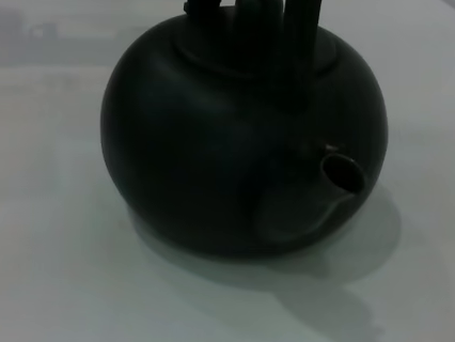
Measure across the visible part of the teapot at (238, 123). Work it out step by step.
Real span ≈ 12.7 cm
Edges: (100, 123), (387, 123)
Span in pixels = 387 - 100 = 287 px
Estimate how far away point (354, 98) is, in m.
0.27
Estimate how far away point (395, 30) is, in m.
0.54
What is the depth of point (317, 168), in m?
0.21
